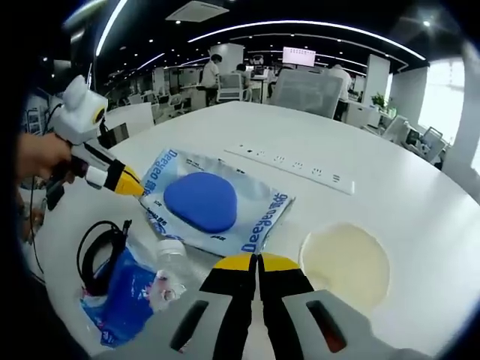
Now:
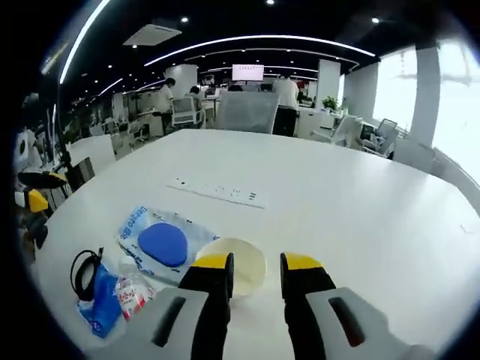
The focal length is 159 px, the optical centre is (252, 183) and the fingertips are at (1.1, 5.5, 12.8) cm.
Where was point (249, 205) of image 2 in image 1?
[334, 189]
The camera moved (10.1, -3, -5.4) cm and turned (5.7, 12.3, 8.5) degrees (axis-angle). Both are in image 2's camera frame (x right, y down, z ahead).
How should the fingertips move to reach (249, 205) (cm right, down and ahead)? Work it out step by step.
In image 1: (334, 189)
Lens distortion: too large to triangulate
Depth ≈ 35.3 cm
Right of the camera ≈ -0.8 cm
Down from the camera ≈ 5.1 cm
From the fingertips = (right, down, depth) - fingertips = (-0.8, 5.1, 35.3) - (1.1, 5.5, 12.8) = (-1.9, -0.4, 22.5) cm
Is that point where the fingertips would close? no
